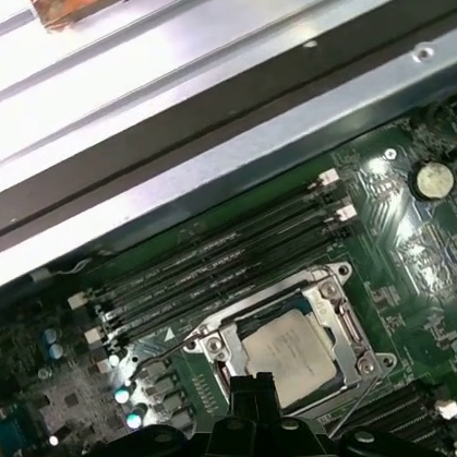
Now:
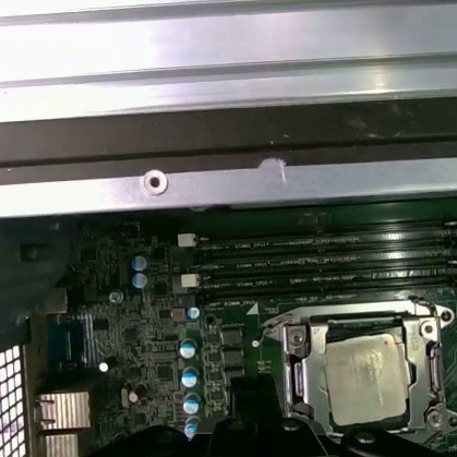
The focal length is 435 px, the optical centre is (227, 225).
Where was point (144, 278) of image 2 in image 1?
[59, 347]
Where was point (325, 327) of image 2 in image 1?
[233, 327]
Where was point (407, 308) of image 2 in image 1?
[304, 277]
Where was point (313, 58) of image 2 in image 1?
[143, 84]
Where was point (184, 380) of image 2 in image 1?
[130, 422]
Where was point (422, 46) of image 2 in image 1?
[236, 31]
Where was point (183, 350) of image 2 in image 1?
[118, 397]
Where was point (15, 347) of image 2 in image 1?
out of view
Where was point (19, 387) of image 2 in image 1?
out of view
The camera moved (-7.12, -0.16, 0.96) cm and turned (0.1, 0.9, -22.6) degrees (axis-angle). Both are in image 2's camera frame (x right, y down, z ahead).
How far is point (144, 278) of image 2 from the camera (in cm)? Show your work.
Same point in image 1: (59, 347)
Lens distortion: small
Corrected for the turn = (59, 347) rotated by (-0.1, -0.9, 22.6) degrees = (17, 273)
Shift in x = 17 - 144 = -127 px
Pixels from centre = 17 - 227 = -210 px
Depth = (focal length · move right - pixels from centre · move ahead) / shift = (435 · (-7.12) - (-210) · 0.96) / (-127) = (-3097.2 - (-201.6)) / (-127) = -2895.6 / (-127) = 22.8 cm
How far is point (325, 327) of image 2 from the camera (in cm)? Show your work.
Same point in image 1: (233, 327)
Lens distortion: small
Corrected for the turn = (233, 327) rotated by (-0.1, -0.9, 22.6) degrees = (186, 321)
Shift in x = 186 - 325 = -139 px
Pixels from centre = 186 - 227 = -41 px
Depth = (focal length · move right - pixels from centre · move ahead) / shift = (435 · (-7.12) - (-41) · 0.96) / (-139) = (-3097.2 - (-39.36)) / (-139) = -3057.84 / (-139) = 22.0 cm
